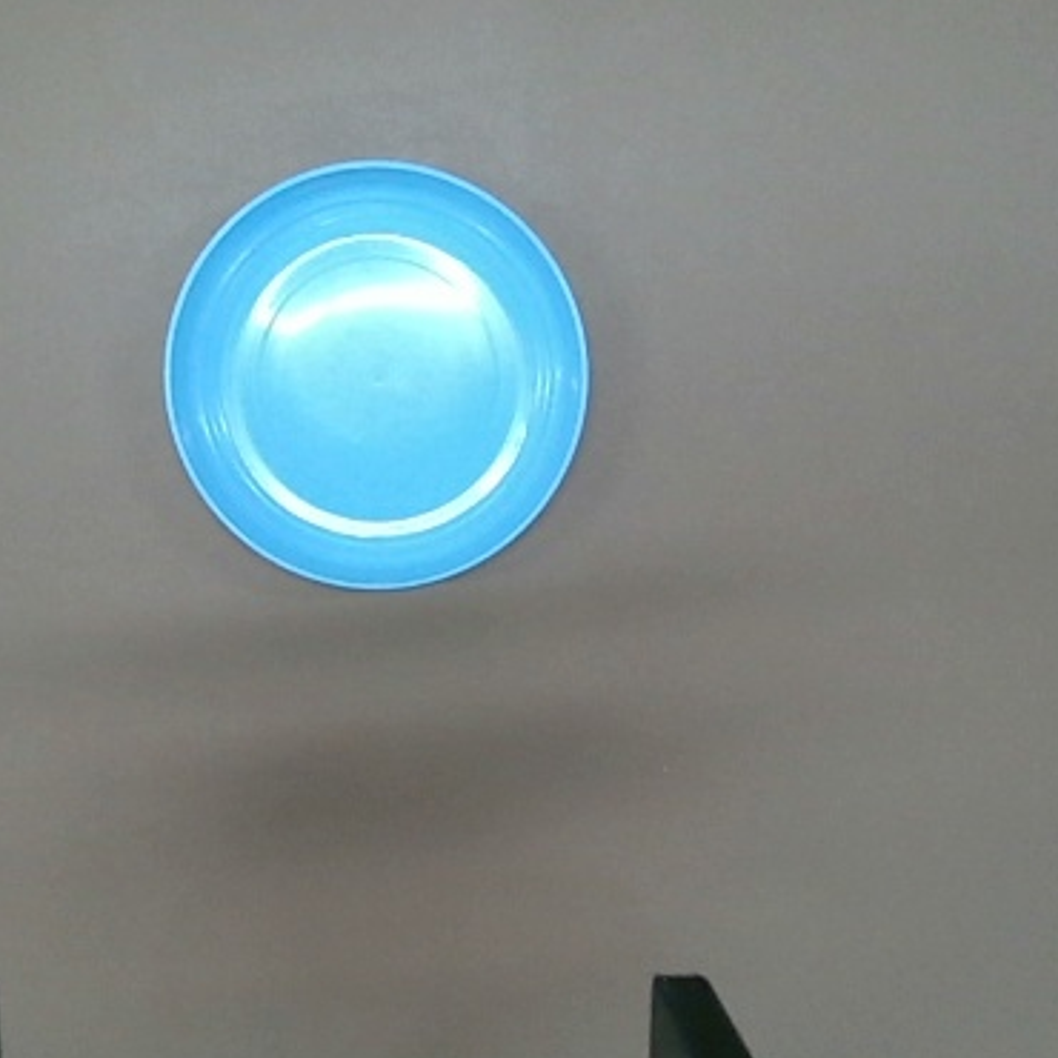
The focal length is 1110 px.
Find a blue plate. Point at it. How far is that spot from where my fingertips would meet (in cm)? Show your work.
Where the fingertips would meet: at (328, 1000), depth ≈ 16.4 cm
Blue plate: at (378, 338), depth ≈ 53.1 cm
Forward = object depth - fingertip depth = 53.1 - 16.4 = 36.7 cm
Right of the fingertips ≈ 0.1 cm
Down from the fingertips ≈ -17.8 cm
Distance = √(forward² + right² + down²) = √(36.7² + 0.1² + (-17.8)²) = 40.8 cm
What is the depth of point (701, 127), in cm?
51.9
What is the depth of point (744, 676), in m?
0.57
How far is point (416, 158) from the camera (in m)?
0.52
